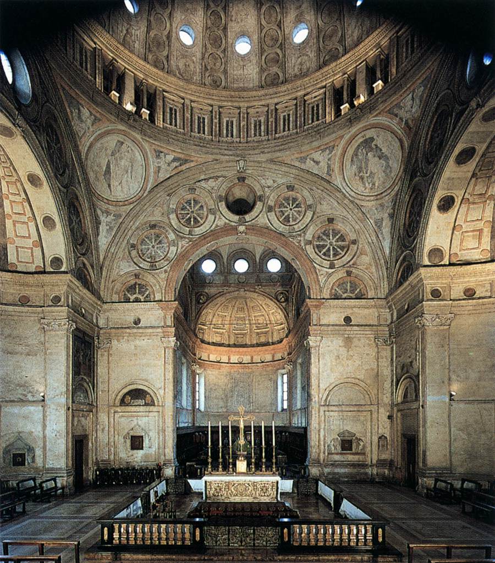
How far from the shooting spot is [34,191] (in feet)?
75.8

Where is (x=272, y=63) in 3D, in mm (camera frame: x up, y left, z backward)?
(10299, -1180, -29203)

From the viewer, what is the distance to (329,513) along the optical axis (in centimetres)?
2014

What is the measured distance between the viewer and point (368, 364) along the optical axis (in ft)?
96.5

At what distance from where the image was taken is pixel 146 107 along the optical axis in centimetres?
2795

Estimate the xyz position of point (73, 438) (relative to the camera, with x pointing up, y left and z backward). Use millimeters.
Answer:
(-6487, 7178, -25531)

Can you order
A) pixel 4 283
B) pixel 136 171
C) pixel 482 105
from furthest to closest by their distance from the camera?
pixel 136 171
pixel 4 283
pixel 482 105

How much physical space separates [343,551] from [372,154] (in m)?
18.5

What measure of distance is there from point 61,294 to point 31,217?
10.4 ft

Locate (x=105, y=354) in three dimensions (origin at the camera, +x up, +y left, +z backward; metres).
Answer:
(-3.49, 6.80, -29.73)

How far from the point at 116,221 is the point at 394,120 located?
13408 millimetres

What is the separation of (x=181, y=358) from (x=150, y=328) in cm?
663

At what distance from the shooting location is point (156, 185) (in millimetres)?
29469

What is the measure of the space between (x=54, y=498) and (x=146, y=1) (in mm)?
20883

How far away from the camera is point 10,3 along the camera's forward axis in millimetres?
14281

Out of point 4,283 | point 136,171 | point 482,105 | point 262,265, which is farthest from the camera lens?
point 262,265

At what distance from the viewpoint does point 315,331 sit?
2959cm

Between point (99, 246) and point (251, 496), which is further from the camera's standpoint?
point (99, 246)

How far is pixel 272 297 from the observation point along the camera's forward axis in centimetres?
4300

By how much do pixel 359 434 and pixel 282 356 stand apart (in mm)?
15919

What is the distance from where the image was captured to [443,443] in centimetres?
2292

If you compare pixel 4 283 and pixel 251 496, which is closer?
pixel 251 496
